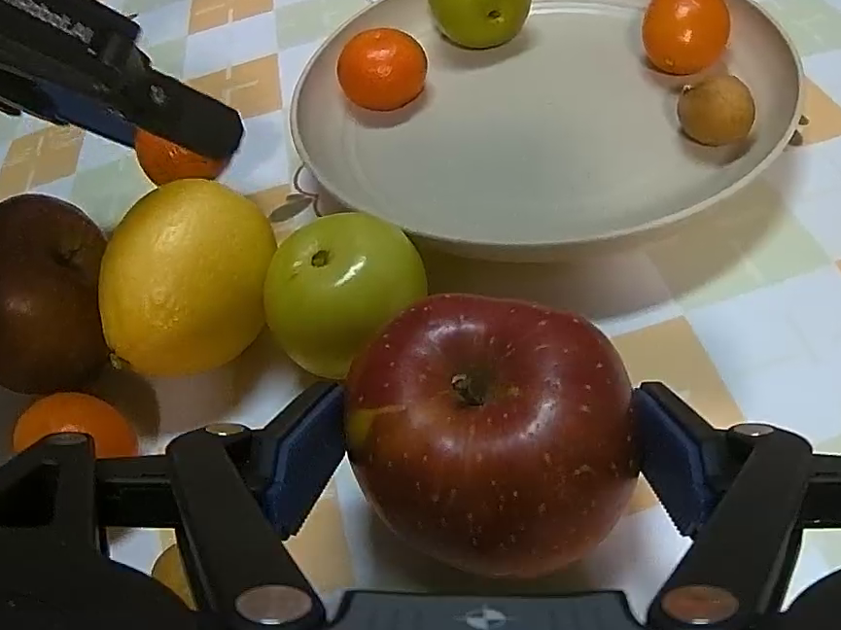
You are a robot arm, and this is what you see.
Prompt: If the large red apple at pixel (487, 416) were moved slightly leftward in the frame, would it get farther from the yellow lemon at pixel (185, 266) in the image?
Response: no

Prompt: Looking from the camera, where would a wedge on the green apple at pixel (346, 271) stop it from drifting sideways into the yellow lemon, right or left?
Response: left

Prompt: To pass between the brown fruit at pixel (719, 104) and the green apple at pixel (346, 271) without going around either, which side of the brown fruit at pixel (719, 104) should the fingers skim past, right or left?
Response: left

Prompt: A graduated filter darkens the photo progressively toward its top edge. Which of the yellow lemon or the brown fruit at pixel (719, 104) gets darkened more?
Response: the brown fruit

Prompt: Held up at the same distance, which would hide a larger area of the wall behind it, the large red apple at pixel (487, 416) or the brown fruit at pixel (719, 104)?
Response: the large red apple

Prompt: With equal real widths, which would appear narrower in the image: the large red apple at pixel (487, 416) or the yellow lemon?
Response: the yellow lemon

